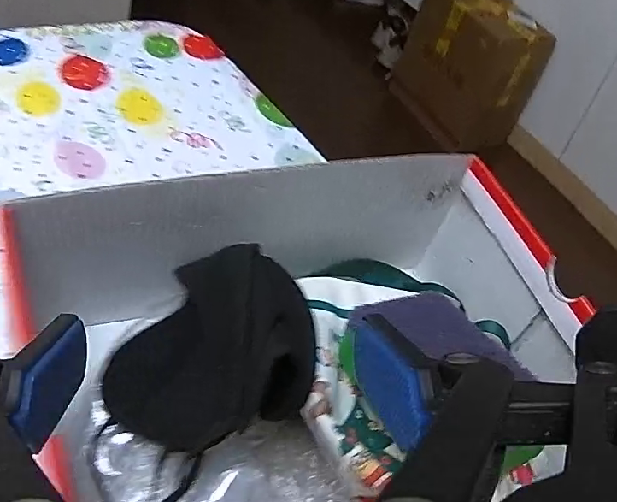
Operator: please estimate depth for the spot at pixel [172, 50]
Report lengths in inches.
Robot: 22.6 inches.
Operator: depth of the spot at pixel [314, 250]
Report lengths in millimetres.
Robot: 392 millimetres.
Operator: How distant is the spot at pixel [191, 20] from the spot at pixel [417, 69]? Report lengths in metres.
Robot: 0.791 metres.
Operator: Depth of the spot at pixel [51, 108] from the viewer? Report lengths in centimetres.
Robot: 47.2 centimetres.
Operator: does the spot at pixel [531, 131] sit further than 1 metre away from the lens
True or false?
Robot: True.
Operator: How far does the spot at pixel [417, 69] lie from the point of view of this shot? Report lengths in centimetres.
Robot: 196.1 centimetres.
